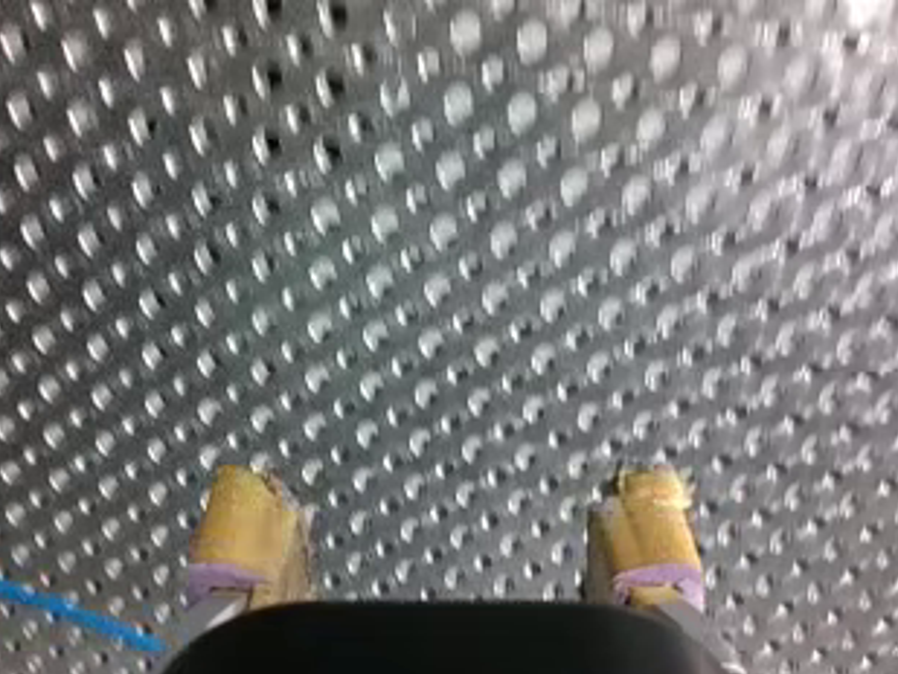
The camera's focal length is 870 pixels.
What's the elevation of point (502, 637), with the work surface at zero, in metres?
~0.215 metres.
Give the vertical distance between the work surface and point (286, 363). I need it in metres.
~0.000 metres.
